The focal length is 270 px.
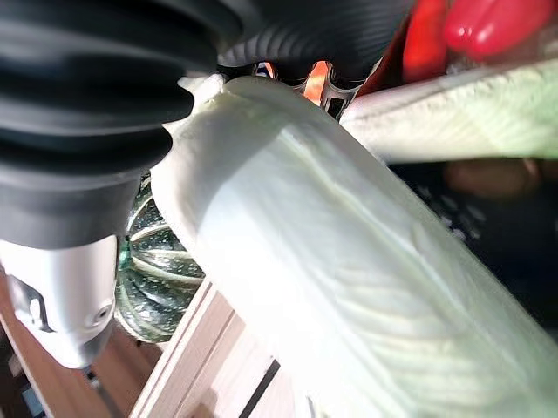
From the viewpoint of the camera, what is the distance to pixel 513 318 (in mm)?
94

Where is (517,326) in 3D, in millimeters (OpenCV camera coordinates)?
(86, 36, 92)

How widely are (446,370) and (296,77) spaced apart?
11.3 centimetres

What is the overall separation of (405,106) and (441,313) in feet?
0.851

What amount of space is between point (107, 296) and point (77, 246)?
23mm

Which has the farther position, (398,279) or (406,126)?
(406,126)

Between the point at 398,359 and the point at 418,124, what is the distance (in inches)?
10.42

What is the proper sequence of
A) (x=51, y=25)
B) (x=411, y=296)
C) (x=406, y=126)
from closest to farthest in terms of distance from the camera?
(x=51, y=25) → (x=411, y=296) → (x=406, y=126)

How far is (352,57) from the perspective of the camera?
8.9 cm

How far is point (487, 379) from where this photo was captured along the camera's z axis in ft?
0.275

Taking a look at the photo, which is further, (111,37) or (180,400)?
(180,400)

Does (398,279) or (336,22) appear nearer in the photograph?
(336,22)

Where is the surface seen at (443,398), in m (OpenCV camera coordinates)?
(0.055, 0.055, 0.084)

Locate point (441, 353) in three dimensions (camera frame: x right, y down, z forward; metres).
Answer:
(0.056, 0.042, 0.087)

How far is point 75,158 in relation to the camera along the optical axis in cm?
5.0

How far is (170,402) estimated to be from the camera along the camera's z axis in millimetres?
371

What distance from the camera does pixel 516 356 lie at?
0.086 m

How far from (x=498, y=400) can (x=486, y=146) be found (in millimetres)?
260

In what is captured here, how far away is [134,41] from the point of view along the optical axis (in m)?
0.044

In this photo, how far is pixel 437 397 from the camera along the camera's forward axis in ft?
0.277

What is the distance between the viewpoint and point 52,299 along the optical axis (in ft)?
0.215

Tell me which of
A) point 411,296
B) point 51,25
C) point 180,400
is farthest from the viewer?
point 180,400

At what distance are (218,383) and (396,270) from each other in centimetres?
42.8
